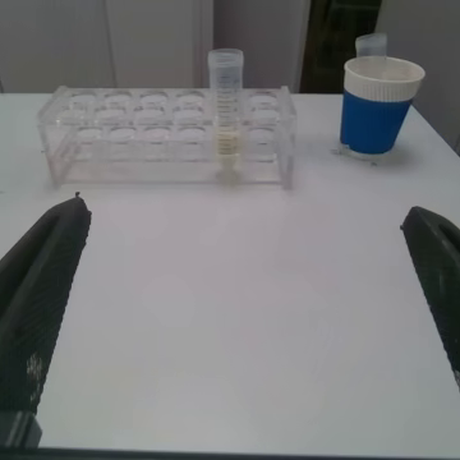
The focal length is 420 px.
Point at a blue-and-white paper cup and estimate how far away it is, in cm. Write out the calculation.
Position in the image: (391, 95)
Edge pixels: (379, 153), (385, 58)
Span in the image = sqrt((385 - 379)^2 + (153 - 58)^2) = 95 px
True span ≈ 10.0 cm
Depth = focal length * true span / span in the image = 420 * 10.0 / 95 = 44.2 cm
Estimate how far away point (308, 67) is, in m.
2.650
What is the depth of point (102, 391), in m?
0.250
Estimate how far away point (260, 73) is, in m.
1.251
